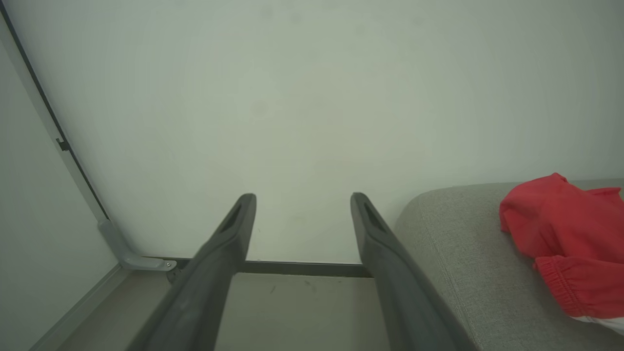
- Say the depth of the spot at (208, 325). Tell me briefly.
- 0.065 meters or so.
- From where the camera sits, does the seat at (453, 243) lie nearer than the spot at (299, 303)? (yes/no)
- Yes.
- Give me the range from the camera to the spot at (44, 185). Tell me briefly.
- 0.602 meters.
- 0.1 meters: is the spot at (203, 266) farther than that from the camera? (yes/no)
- No.
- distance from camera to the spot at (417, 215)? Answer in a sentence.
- I'd estimate 0.431 meters.
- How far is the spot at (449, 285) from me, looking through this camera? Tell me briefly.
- Roughly 0.292 meters.
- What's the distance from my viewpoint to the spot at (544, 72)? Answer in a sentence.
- It's 0.396 meters away.
